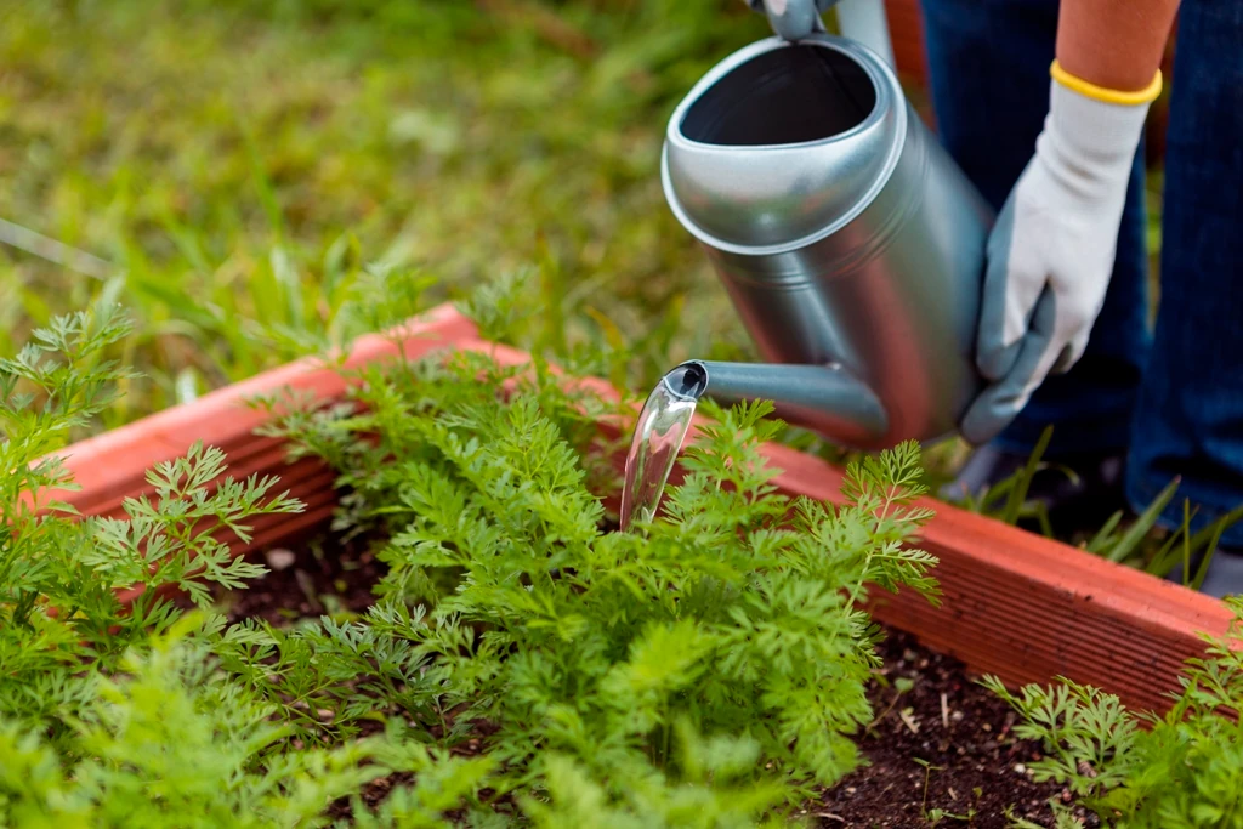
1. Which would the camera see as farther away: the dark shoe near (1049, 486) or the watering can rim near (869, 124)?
The dark shoe, I'd say.
